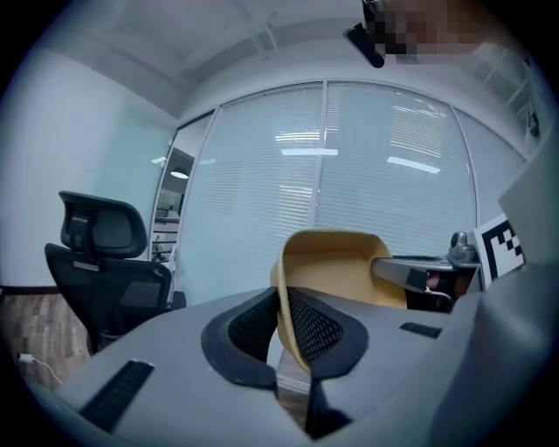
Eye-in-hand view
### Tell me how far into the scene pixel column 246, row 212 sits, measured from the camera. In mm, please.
Roughly 799 millimeters.

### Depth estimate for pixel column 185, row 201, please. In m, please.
Somewhere near 1.016 meters.

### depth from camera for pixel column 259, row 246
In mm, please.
About 747 millimeters.

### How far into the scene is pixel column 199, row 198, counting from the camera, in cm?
Somewhere near 95.9 centimeters.

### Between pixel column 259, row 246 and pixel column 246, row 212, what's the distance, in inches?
8.9 inches or so.

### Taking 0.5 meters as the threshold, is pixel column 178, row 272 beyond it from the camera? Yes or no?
Yes

